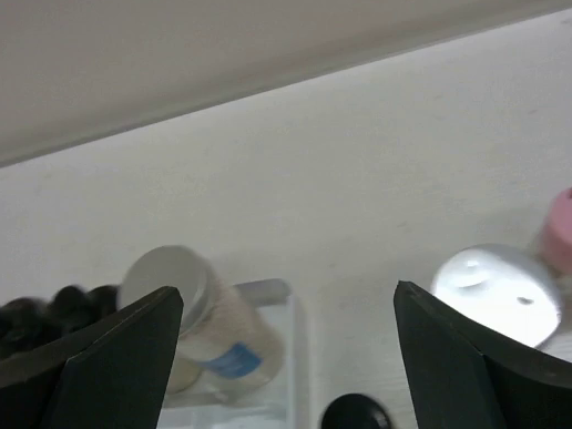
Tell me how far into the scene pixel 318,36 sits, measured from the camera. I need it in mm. 543 mm.
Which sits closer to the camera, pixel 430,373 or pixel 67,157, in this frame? Pixel 430,373.
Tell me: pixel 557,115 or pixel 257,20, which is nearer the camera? Pixel 557,115.
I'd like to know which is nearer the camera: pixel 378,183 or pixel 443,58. Pixel 378,183.
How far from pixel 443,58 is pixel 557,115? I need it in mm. 148 mm.
